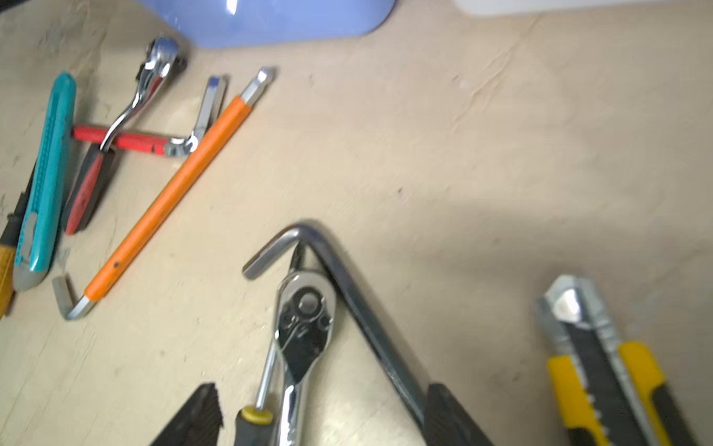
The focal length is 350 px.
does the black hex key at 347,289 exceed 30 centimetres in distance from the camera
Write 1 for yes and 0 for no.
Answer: 0
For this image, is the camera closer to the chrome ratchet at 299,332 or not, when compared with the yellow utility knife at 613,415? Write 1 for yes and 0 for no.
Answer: 0
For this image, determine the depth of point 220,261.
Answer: 19.4 centimetres.
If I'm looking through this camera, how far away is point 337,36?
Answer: 18.2 centimetres.
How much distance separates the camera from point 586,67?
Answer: 14.5 centimetres.
